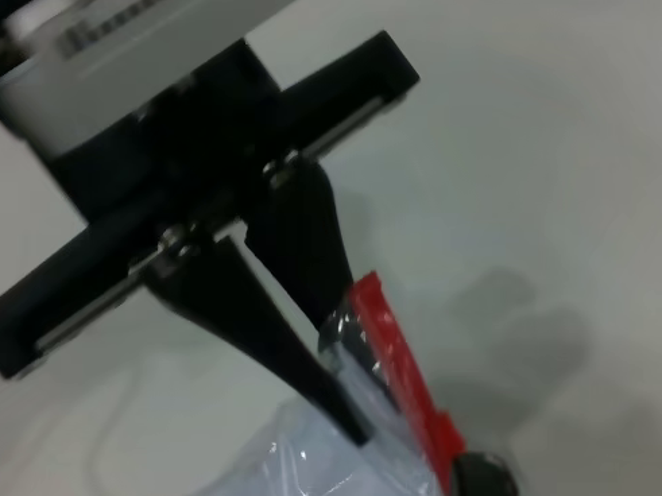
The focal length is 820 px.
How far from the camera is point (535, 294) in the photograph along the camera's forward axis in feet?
1.143

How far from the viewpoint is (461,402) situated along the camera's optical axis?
0.330 metres

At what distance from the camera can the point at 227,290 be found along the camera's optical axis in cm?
19.7

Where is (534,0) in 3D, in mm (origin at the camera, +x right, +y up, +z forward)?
(116, 141, 480)

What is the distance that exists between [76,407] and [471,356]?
8.26 inches

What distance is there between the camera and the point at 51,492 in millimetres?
392

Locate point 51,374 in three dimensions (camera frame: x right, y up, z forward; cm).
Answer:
(-15.3, -6.9, 44.6)

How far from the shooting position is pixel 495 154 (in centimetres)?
41.2

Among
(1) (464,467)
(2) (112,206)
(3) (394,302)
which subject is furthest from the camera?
(3) (394,302)

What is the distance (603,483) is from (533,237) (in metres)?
0.119

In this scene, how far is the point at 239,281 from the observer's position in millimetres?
197

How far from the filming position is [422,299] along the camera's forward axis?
37.1cm

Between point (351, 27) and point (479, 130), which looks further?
point (351, 27)

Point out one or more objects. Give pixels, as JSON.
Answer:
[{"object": "zipper", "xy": [409, 378]}]

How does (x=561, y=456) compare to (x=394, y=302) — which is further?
(x=394, y=302)

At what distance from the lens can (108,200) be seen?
196 mm

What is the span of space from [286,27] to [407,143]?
175 mm

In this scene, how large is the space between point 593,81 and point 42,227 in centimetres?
35.2
